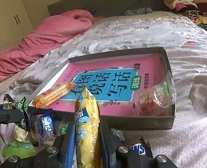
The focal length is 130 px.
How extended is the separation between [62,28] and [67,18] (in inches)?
3.64

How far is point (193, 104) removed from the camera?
0.186 m

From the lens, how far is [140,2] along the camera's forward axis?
1.618m

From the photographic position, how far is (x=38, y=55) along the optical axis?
73.2 cm

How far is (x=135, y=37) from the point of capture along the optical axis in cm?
56.3

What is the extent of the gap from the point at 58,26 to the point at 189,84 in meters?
0.850

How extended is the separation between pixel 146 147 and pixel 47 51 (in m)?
0.811

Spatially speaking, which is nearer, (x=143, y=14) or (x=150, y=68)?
(x=150, y=68)

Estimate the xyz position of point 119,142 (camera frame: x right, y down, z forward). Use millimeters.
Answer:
(13, 43, 88)

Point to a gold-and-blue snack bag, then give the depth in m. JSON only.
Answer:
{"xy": [88, 134], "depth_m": 0.101}

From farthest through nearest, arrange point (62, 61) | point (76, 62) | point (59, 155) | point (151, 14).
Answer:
1. point (151, 14)
2. point (62, 61)
3. point (76, 62)
4. point (59, 155)

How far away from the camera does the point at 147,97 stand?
0.541ft

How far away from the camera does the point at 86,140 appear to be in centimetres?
9.7

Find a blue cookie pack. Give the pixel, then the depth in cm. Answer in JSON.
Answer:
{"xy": [44, 125], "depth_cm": 18.9}

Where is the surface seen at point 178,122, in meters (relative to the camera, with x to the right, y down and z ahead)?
(0.113, 0.055, 0.161)

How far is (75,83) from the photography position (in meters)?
0.326

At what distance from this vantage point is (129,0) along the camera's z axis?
1656 mm

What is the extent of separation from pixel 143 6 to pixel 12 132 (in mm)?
2082

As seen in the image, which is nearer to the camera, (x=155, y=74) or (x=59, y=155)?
(x=59, y=155)
